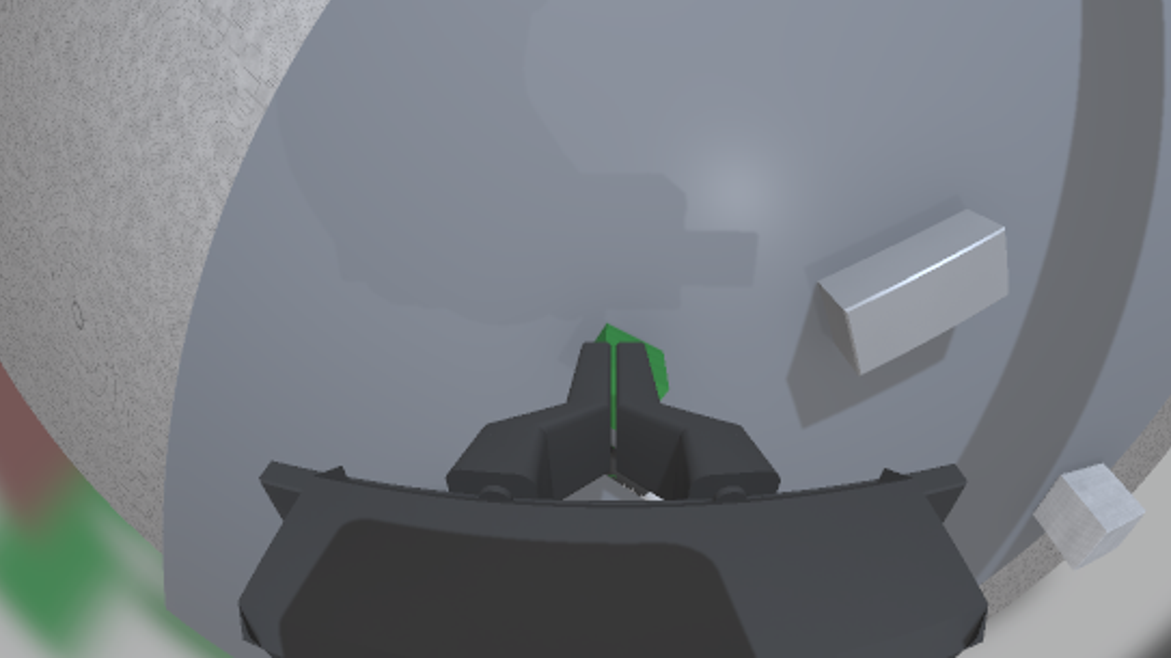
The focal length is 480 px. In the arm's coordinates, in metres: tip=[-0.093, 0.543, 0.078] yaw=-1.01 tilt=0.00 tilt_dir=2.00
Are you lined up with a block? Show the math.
Block: at (915, 290)
Going straight down, the gripper lands at: (614, 311)
Gap right in the image ≈ 0.089 m
Gap up in the image ≈ 0.017 m
Image right, in the arm's axes = (cos(yaw), sin(yaw)) = (cos(-1.01), sin(-1.01)) = (0.532, -0.847)
Image up, in the arm's axes = (-sin(yaw), cos(yaw)) = (0.847, 0.532)
Move = gap right × image right + gap up × image up = 0.089 × (0.532, -0.847) + 0.017 × (0.847, 0.532) = (0.062, -0.066) m
Target = tip + move = (-0.093, 0.543) + (0.062, -0.066) = (-0.031, 0.477) m
Distance to move = √(0.062² + (-0.066)²) = 0.091 m
Lined up (within 0.02 m)? 0.091 ≥ 0.02, so no
